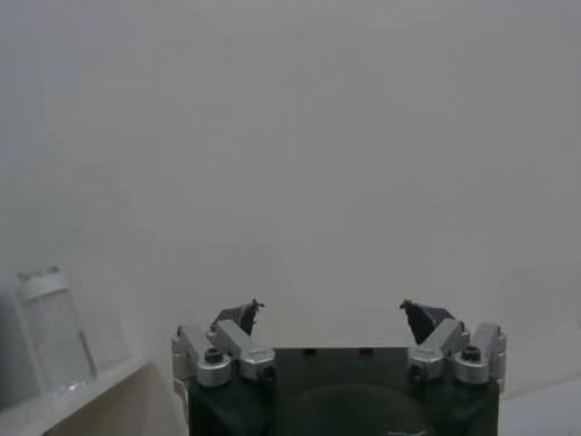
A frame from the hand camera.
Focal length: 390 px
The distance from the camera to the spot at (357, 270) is 63 cm.
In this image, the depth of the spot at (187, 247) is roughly 66 cm.
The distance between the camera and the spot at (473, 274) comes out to 60 cm.
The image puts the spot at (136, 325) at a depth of 68 cm.
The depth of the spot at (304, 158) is 63 cm.
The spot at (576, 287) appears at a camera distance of 58 cm.
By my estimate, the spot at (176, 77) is 65 cm from the camera.
